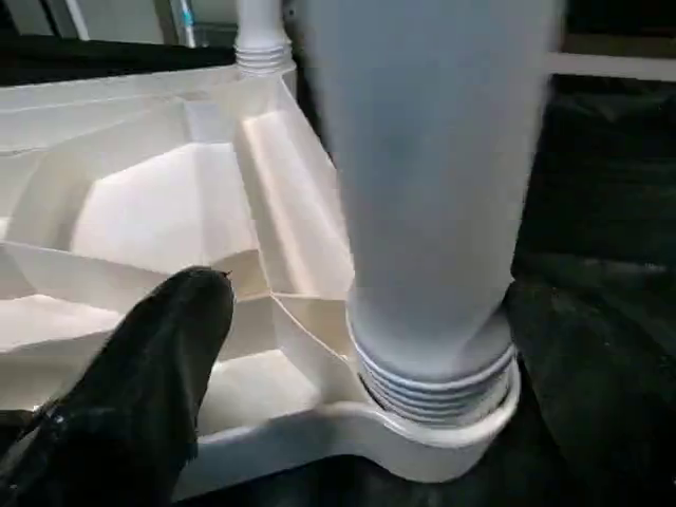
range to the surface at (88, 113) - 33.8cm.
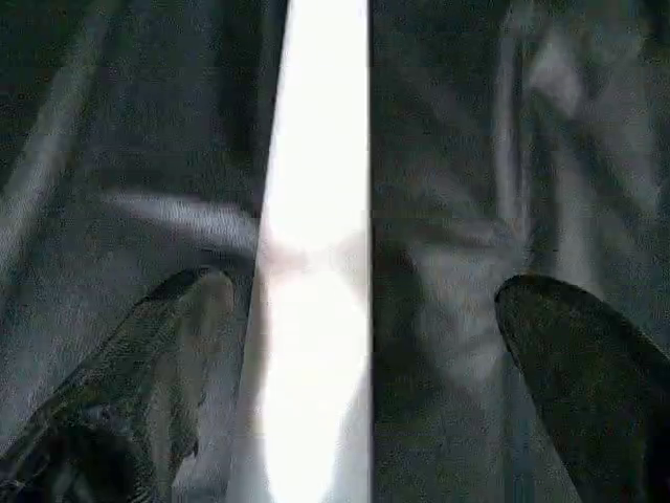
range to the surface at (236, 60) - 17.7cm.
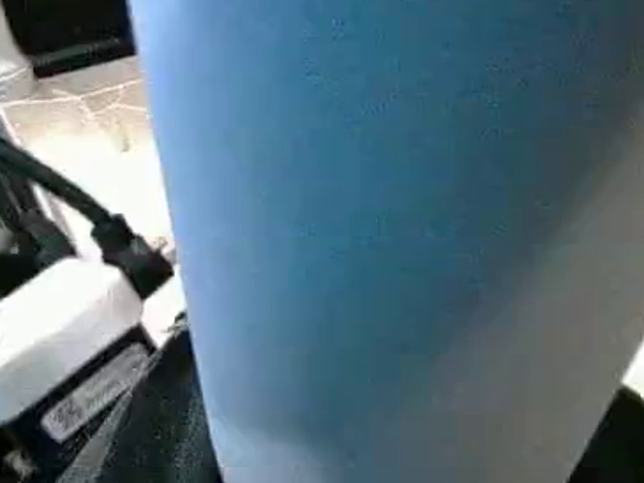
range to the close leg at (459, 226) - 4.5cm.
